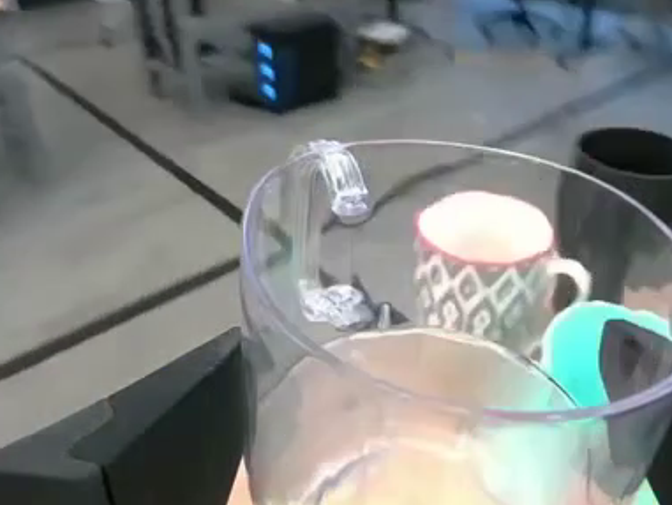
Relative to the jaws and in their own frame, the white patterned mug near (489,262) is 0.6 inches to the right, 0.4 inches up and 0.7 inches forward.
